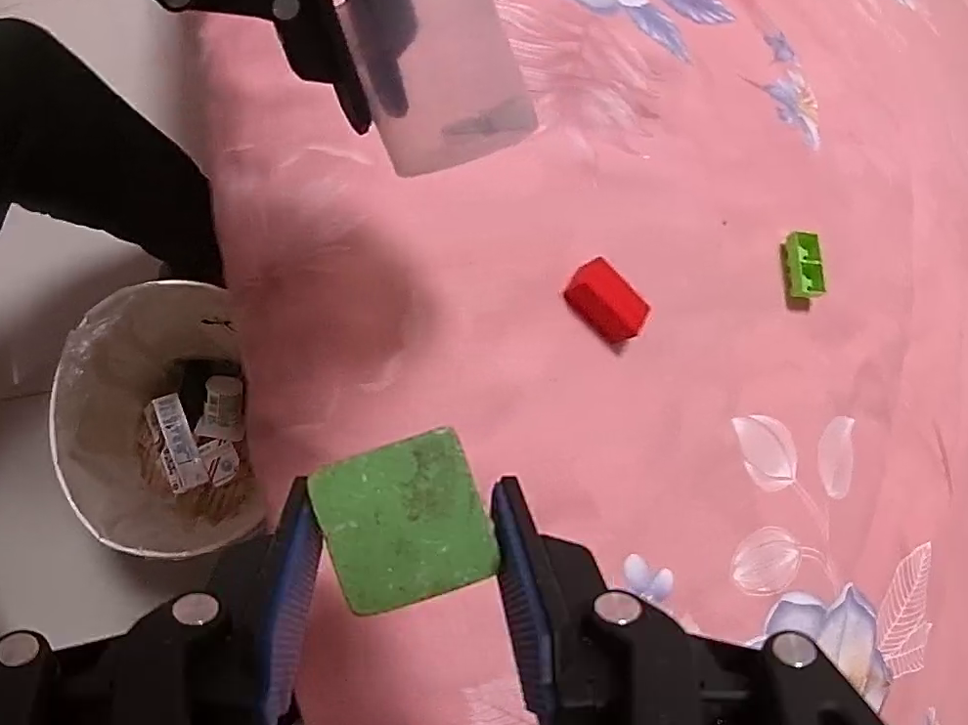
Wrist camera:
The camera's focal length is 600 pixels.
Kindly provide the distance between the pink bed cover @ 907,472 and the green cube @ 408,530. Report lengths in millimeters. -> 445
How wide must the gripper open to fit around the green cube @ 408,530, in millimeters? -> 29
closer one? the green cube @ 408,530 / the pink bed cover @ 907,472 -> green cube
